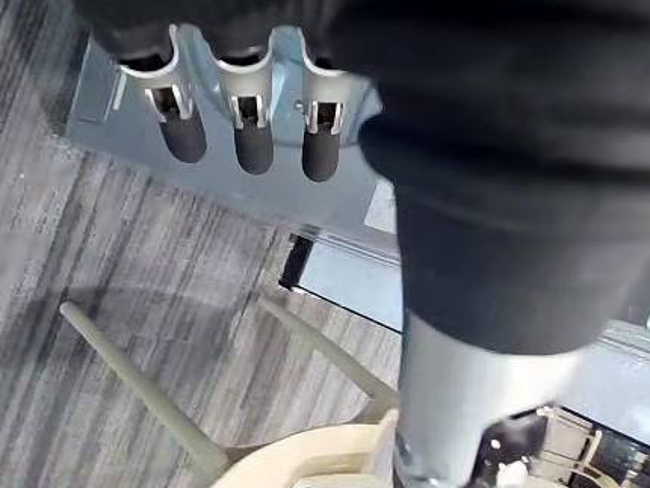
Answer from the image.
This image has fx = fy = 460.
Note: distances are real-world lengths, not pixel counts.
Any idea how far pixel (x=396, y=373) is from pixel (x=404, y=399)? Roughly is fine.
1526 mm
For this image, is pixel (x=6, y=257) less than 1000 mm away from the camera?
yep
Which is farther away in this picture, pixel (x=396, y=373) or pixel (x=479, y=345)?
pixel (x=396, y=373)
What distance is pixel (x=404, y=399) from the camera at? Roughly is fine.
84 mm
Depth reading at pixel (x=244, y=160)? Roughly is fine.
192 mm
